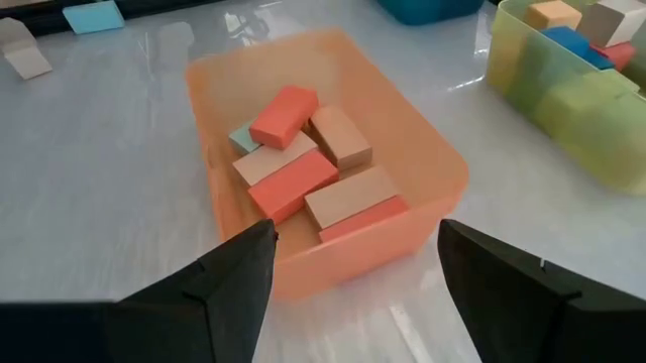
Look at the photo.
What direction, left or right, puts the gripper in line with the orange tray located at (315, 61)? left
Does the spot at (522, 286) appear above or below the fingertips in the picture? below
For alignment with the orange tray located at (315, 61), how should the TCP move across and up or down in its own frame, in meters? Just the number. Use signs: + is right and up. (-0.017, 0.054)
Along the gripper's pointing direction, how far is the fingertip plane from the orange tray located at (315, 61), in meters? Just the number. 0.196
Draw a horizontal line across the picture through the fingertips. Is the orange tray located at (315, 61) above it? yes
